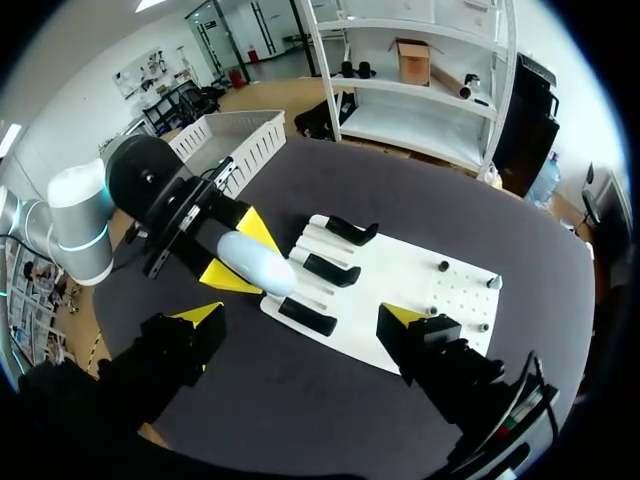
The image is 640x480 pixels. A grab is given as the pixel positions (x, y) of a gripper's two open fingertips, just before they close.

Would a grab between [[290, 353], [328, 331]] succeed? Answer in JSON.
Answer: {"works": false, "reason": "finger_hits_object"}

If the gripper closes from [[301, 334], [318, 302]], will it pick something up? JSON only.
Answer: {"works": true}

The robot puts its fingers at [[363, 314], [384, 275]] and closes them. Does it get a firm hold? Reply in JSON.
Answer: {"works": false, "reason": "misses"}

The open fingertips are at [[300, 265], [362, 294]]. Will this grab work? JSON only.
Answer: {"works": true}

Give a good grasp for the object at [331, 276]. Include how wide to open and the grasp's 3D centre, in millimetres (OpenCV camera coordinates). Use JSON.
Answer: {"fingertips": [[324, 290], [339, 260]], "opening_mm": 42, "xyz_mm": [30, 51, 251]}

